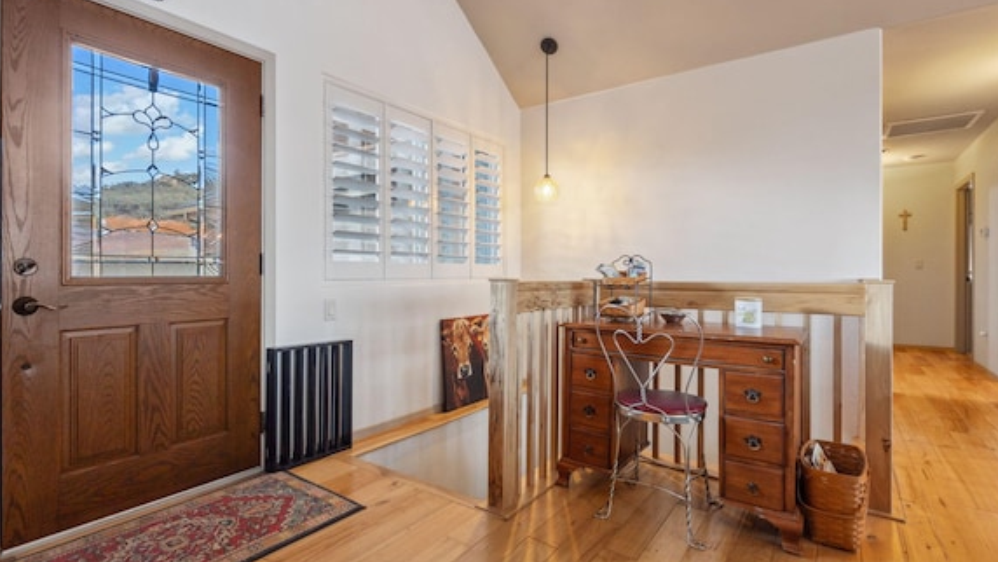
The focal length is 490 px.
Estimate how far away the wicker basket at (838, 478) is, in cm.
205.9
